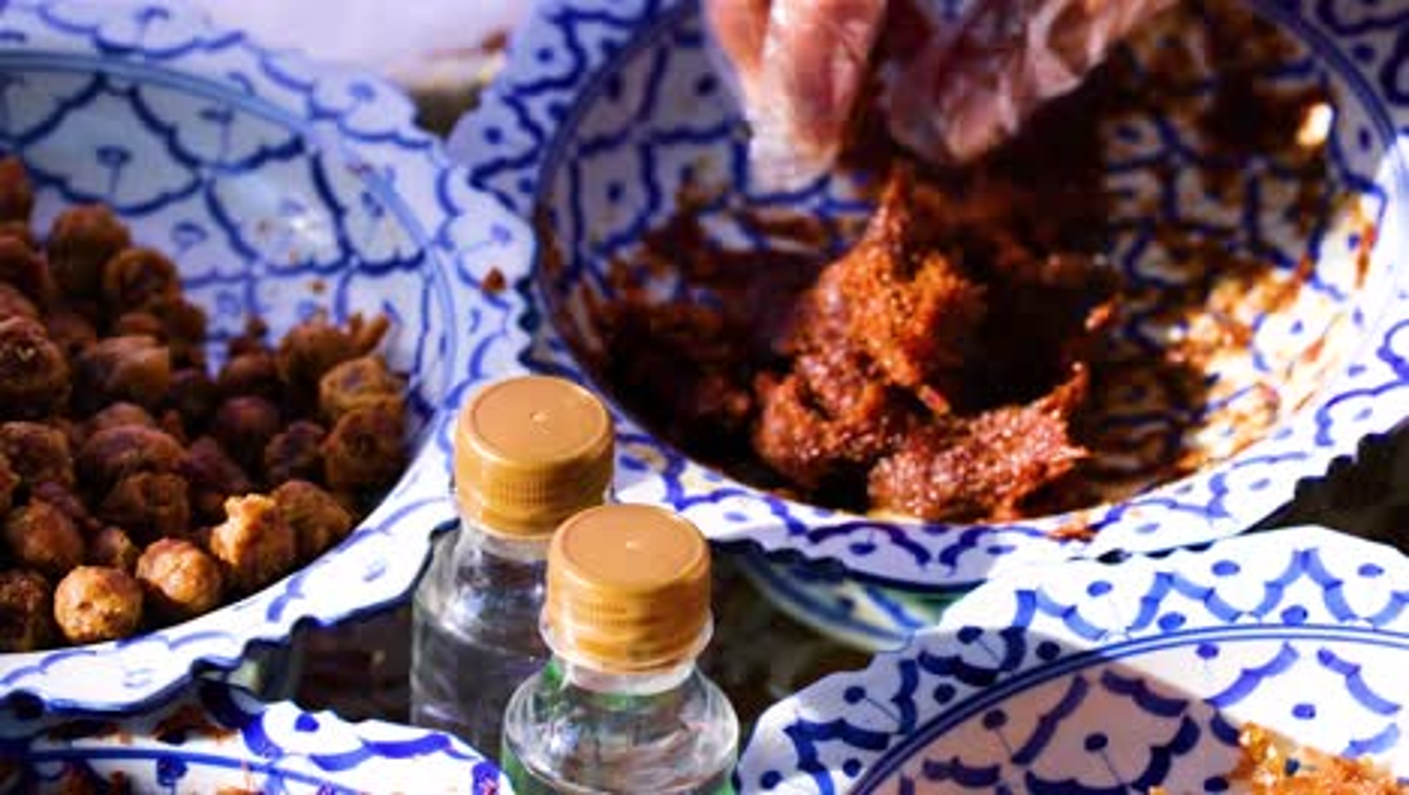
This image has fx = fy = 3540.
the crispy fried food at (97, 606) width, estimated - 1.8 centimetres
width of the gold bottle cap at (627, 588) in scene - 3.1 centimetres
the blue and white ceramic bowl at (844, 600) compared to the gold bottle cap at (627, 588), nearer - the gold bottle cap
